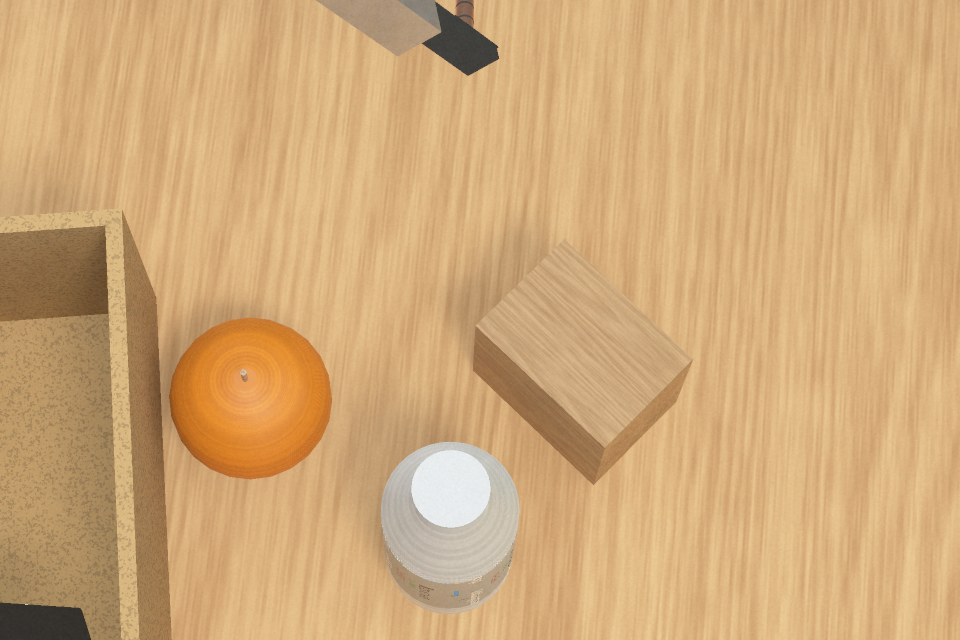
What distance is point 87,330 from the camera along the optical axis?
1.024 metres

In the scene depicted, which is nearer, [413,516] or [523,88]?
[413,516]

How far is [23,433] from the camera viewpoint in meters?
1.011

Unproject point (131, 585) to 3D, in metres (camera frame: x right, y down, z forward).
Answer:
(-0.131, 0.100, 0.875)

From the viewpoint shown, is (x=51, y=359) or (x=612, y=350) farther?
(x=51, y=359)

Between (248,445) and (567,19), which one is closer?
(248,445)

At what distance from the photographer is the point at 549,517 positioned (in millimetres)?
1008

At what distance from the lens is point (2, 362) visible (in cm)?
101.9

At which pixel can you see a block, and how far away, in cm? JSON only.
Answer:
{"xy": [579, 361], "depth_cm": 95.5}

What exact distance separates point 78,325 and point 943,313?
38.4 centimetres

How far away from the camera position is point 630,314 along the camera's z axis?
961 mm

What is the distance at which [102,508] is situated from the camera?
1.002 metres

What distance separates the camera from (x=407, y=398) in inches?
40.21

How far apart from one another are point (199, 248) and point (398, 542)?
0.198 m

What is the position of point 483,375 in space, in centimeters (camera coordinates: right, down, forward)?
(0.2, 2.4, 101.7)

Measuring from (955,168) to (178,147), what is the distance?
0.352 m

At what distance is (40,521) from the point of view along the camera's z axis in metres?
1.000

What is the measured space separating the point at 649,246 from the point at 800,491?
12.9 cm
